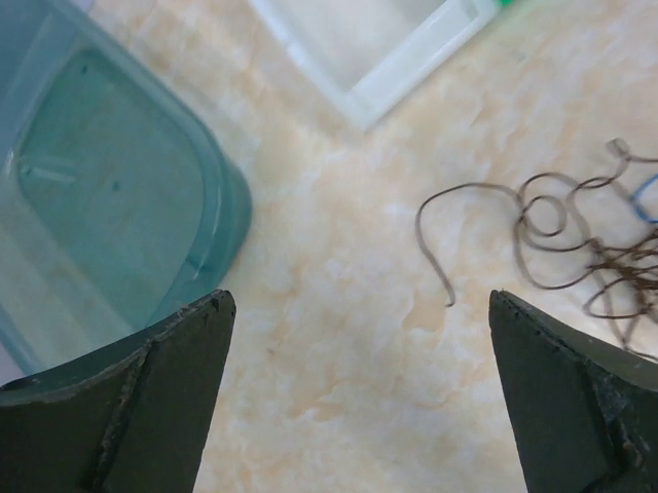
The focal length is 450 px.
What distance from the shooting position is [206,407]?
12.7 centimetres

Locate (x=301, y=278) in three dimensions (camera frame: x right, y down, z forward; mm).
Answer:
(-21, 26, 361)

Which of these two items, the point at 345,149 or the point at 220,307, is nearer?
the point at 220,307

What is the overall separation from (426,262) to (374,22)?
0.619 feet

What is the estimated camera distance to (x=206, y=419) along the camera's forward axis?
0.420ft

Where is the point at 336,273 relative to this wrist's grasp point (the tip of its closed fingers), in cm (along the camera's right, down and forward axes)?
(-0.4, 0.2, 19.9)

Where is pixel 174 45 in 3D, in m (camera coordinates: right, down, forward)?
(-0.144, -0.188, 0.424)

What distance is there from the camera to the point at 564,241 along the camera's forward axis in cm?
28.0

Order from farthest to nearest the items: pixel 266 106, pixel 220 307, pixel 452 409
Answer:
pixel 266 106 → pixel 452 409 → pixel 220 307

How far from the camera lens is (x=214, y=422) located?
393mm

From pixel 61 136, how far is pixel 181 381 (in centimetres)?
47.0

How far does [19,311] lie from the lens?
1.657 ft

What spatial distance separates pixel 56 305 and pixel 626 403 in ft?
1.74

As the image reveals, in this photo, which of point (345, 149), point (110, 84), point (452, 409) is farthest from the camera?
point (110, 84)

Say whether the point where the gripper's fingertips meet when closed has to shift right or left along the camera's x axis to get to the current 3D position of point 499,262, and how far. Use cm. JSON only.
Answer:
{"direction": "right", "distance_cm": 10.6}

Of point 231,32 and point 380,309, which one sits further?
point 231,32

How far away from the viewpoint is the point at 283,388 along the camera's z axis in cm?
36.6

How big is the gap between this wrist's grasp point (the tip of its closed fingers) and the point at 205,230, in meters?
0.17

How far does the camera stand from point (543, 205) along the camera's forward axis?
11.25 inches

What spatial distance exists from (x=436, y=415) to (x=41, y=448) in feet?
0.95

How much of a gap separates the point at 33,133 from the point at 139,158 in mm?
159

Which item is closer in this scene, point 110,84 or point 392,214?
point 392,214

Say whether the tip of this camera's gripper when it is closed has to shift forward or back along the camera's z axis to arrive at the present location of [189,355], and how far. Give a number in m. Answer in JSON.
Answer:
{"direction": "back", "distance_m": 0.033}

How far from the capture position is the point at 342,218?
0.35 metres

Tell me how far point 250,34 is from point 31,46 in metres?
0.23

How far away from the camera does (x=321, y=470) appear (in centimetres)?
34.9

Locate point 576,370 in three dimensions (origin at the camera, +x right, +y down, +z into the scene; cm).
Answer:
(5.0, 2.5, 8.6)
